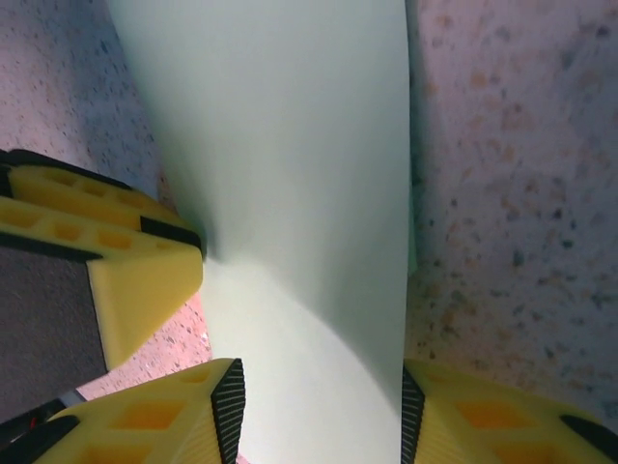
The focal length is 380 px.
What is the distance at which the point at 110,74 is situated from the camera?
0.14 metres

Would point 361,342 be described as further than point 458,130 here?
Yes

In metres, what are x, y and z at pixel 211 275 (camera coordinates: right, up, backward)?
(-0.037, -0.015, -0.142)

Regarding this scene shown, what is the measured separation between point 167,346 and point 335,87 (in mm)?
152

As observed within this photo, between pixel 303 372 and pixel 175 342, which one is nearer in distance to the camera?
pixel 303 372

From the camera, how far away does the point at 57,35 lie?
15.9 centimetres

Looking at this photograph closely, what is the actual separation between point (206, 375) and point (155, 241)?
0.05 metres

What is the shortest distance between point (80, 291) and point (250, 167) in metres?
0.06

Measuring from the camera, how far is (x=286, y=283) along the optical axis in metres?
0.12

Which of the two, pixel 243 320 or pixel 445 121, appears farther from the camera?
pixel 243 320

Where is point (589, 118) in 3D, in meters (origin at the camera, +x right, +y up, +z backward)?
(0.046, 0.020, -0.062)

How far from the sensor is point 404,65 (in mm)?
77

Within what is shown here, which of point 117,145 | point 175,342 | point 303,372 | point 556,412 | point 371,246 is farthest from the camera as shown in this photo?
point 175,342

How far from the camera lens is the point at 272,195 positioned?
11.1 cm

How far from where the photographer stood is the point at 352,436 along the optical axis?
0.393 ft

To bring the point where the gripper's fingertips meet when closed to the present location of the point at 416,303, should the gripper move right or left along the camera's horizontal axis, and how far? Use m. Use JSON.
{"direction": "right", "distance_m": 0.025}

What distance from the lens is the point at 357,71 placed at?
0.275 ft

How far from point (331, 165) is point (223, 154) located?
0.133 feet

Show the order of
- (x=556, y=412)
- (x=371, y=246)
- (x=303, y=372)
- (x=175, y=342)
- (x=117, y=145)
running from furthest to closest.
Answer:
(x=175, y=342)
(x=117, y=145)
(x=303, y=372)
(x=371, y=246)
(x=556, y=412)

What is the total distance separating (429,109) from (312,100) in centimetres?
3.0

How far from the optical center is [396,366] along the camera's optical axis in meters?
0.10

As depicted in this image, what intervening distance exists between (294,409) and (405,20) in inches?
4.83

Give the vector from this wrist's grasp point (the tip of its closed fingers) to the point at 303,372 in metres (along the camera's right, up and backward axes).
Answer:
(-0.004, -0.011, -0.033)

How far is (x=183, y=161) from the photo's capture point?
0.13 m

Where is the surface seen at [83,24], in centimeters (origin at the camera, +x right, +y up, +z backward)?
(-8.8, 8.1, -14.4)

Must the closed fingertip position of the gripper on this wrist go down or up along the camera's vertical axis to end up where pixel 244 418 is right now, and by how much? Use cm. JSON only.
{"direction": "down", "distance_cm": 4.1}

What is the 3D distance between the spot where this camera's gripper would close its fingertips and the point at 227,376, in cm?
2.3
